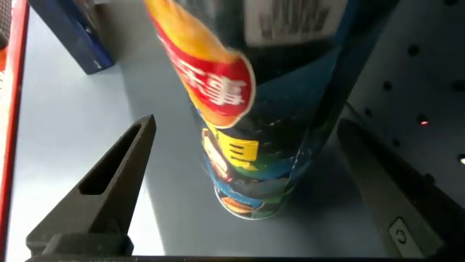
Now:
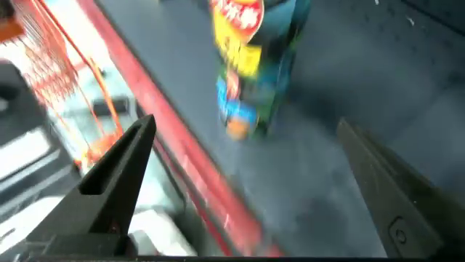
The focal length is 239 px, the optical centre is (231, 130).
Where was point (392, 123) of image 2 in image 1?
out of view
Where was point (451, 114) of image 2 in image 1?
out of view
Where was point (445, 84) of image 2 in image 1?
out of view
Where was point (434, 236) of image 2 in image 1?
on the gripper
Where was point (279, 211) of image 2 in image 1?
out of view
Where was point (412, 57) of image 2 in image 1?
out of view
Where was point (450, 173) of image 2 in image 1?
out of view
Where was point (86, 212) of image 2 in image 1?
on the gripper
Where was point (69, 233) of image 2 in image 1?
on the gripper
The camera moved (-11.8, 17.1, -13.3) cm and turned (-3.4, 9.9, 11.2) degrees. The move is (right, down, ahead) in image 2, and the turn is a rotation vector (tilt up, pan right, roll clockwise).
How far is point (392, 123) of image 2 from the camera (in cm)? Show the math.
Match in image 1: out of view, so can't triangulate
Depth by eye ≈ 29.7 cm
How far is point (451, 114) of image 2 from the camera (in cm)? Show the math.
Match in image 1: out of view, so can't triangulate
Depth by eye ≈ 30.2 cm
